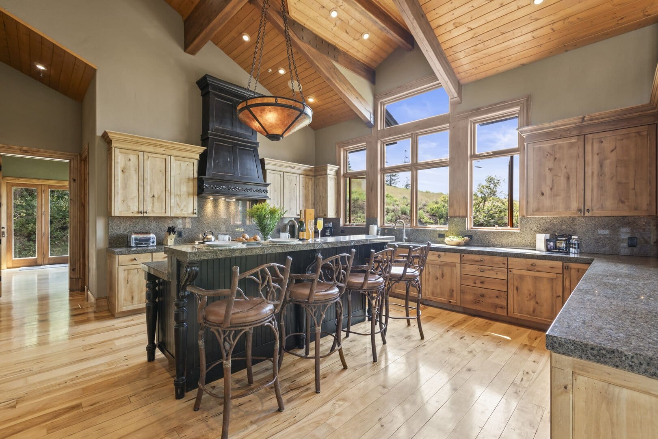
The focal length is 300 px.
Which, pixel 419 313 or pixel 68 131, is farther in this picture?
pixel 68 131

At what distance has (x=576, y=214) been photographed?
11.4 feet

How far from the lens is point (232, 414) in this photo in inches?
79.0

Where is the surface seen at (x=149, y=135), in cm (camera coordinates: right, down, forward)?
(-283, -132, 465)

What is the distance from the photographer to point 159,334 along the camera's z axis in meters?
2.70

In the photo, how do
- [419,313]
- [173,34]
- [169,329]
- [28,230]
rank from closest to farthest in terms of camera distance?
[169,329], [419,313], [173,34], [28,230]

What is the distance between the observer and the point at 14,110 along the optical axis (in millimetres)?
4809

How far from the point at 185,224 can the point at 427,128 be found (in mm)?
4519

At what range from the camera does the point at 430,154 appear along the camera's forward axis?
5301 millimetres

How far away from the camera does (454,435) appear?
182cm

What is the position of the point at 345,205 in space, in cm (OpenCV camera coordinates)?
(37, -32, 668)

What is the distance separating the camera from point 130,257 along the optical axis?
13.1 ft

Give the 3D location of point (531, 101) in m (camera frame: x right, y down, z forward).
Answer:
(2.81, -1.64, 4.09)

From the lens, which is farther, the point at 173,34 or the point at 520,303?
the point at 173,34

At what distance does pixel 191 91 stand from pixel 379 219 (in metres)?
4.16

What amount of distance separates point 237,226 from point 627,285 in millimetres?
5328

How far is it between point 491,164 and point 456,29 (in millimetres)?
1974

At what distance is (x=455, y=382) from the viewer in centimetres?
240

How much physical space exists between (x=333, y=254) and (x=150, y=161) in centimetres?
316

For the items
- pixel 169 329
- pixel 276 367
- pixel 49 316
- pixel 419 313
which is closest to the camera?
pixel 276 367

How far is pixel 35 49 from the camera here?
167 inches

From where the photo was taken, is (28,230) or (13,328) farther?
(28,230)

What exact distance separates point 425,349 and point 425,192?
3102 millimetres
